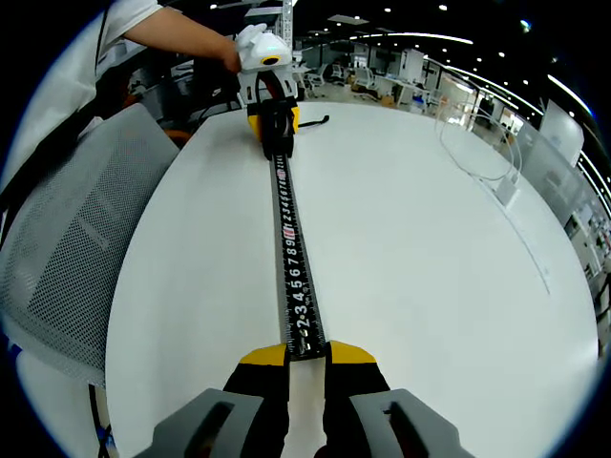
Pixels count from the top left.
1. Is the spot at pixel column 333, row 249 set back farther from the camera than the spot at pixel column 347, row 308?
yes
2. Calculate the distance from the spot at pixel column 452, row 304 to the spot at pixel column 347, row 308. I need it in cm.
roughly 10.2 centimetres
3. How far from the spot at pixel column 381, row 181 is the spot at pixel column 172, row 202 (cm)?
roughly 27.8 centimetres
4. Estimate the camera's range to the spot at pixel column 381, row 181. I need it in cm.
roughly 24.5 centimetres
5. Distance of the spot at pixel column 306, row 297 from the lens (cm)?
roughly 14.4 centimetres
